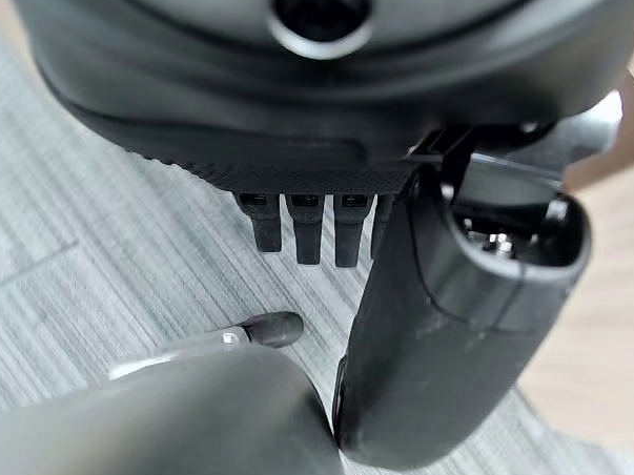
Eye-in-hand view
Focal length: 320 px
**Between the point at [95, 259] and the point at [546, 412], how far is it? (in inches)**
32.5 inches

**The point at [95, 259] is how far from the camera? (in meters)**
0.549 meters

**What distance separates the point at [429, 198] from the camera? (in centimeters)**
5.4 centimeters

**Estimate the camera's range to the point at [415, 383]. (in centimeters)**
6.2 centimeters

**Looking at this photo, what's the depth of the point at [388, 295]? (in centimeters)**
6.2 centimeters

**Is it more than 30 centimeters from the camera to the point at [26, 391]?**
Yes

